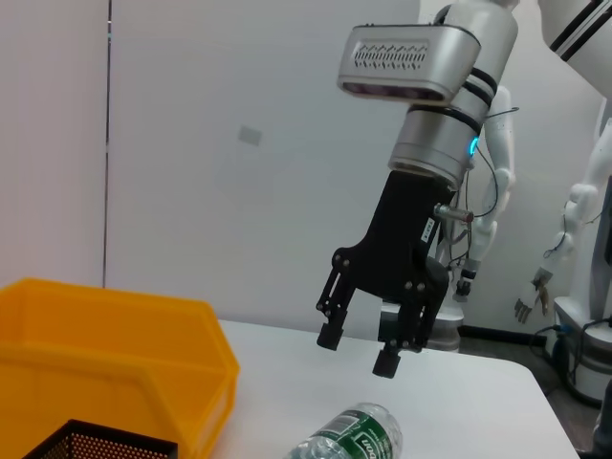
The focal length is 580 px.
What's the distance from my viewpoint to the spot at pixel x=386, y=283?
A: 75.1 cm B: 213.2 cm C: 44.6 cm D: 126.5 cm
C
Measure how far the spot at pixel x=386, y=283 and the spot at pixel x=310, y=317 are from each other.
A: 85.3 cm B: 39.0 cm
B
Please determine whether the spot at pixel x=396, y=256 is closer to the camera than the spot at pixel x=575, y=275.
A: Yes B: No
A
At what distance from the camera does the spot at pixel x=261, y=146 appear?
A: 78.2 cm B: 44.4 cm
A
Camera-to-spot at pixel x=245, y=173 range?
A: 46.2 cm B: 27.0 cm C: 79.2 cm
C
